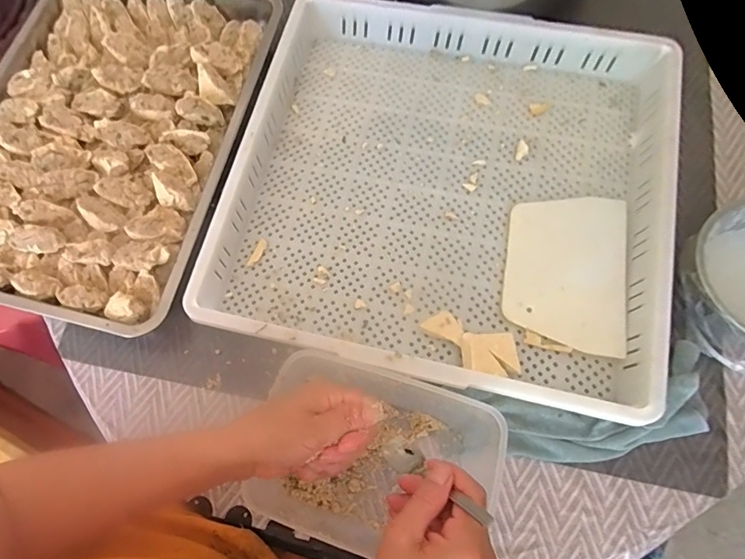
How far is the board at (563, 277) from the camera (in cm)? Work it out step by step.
Edges: (587, 196), (587, 354)
Physical size ≈ 17.2 cm
Size in the image = 354 - 196 = 158 px
Focal length ≈ 450 px
Depth = focal length · physical size / size in the image = 450 · 17.2 / 158 = 49.0 cm
